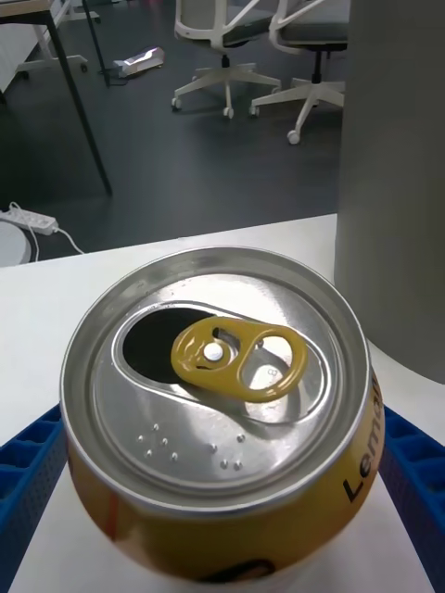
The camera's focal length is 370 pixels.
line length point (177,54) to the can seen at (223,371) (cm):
363
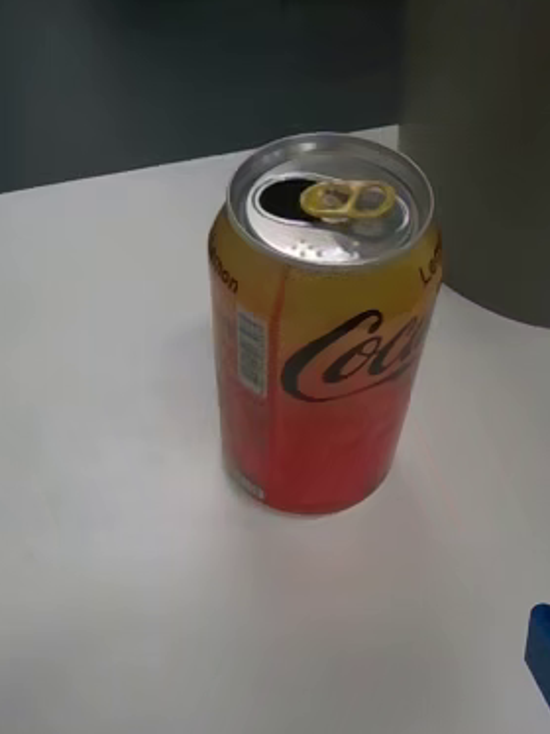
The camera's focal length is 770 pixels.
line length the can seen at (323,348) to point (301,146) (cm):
6
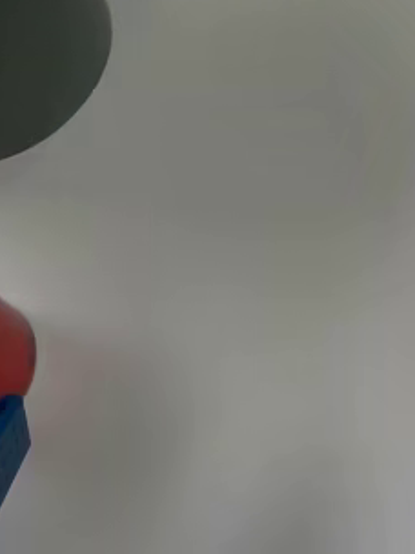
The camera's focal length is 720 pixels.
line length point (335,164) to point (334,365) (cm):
11
